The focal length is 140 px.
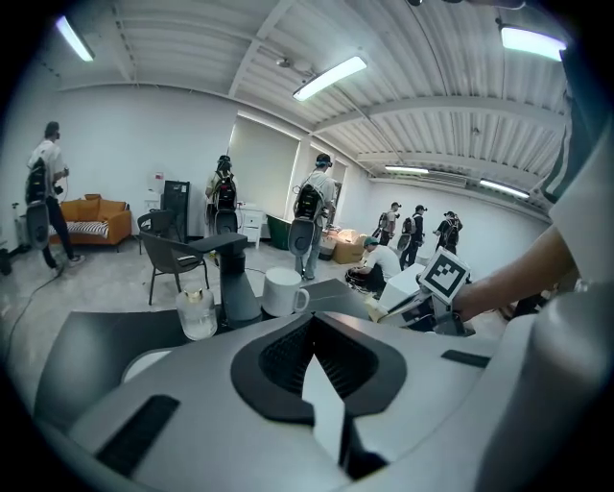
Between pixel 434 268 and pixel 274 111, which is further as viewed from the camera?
pixel 274 111

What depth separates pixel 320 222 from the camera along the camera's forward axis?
186.6 centimetres

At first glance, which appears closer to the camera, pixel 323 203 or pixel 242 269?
pixel 242 269

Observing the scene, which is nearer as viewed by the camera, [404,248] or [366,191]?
[404,248]

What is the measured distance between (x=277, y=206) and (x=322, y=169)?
1798 mm

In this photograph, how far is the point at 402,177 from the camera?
3.859m

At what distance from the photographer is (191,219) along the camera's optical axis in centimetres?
217.6

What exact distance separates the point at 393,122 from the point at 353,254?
272.2cm

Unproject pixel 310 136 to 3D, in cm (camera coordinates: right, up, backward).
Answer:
(3.8, 257.5, -305.0)

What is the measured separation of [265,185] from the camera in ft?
9.668

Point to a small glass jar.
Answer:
[197,312]

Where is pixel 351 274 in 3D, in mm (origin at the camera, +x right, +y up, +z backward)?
(692, -506, -2257)

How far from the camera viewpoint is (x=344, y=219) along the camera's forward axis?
4.614 m

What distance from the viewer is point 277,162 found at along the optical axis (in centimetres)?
293.1

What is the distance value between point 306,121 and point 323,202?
7.742 ft

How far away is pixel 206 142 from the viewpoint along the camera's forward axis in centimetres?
189.8

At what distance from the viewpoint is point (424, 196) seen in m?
3.500

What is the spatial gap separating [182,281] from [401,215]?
5.299 metres
